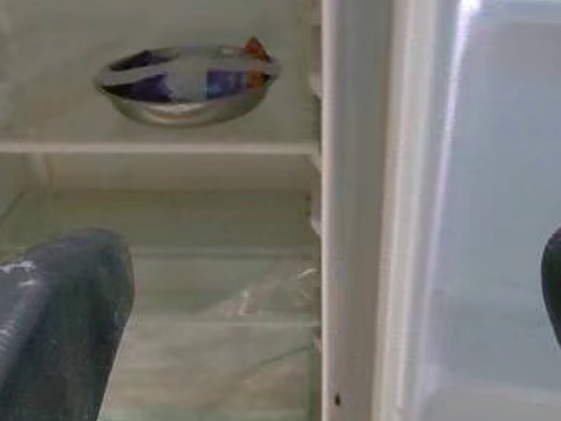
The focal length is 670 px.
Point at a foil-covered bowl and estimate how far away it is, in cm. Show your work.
Position in the image: (186, 82)
Endpoints: (104, 95), (278, 75)
Size in the image = sqrt((278 - 104)^2 + (95 - 75)^2) = 175 px
Real size: about 14.5 cm
Depth = focal length * real size / size in the image = 670 * 14.5 / 175 = 55.5 cm
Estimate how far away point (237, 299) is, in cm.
59.3
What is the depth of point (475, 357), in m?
0.365
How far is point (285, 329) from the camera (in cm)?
60.0
